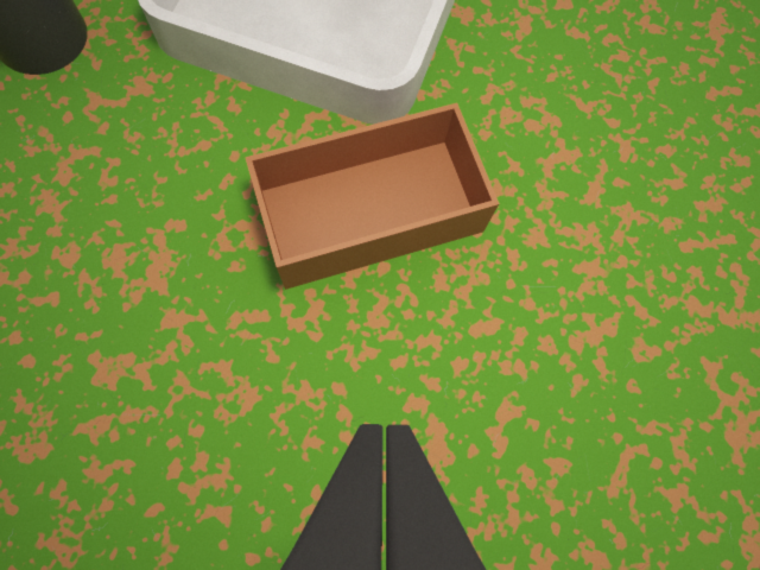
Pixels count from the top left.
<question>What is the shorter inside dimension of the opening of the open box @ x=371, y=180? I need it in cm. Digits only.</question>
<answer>5.8</answer>
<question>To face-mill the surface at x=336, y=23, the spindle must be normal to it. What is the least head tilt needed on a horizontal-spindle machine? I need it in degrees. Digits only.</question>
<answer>90</answer>
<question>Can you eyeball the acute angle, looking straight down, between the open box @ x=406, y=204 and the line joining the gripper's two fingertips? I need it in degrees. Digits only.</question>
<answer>18</answer>
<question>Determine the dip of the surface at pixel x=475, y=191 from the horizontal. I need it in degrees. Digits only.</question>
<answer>90</answer>
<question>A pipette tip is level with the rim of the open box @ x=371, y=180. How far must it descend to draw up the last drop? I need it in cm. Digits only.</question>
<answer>3.5</answer>
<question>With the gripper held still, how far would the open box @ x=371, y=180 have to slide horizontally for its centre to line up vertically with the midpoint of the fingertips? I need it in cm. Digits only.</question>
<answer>13.6</answer>
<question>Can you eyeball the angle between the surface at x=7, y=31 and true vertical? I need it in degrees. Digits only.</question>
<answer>1</answer>
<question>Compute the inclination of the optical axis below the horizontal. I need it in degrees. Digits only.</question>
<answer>72</answer>
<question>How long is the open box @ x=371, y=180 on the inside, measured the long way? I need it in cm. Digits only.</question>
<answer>11.3</answer>
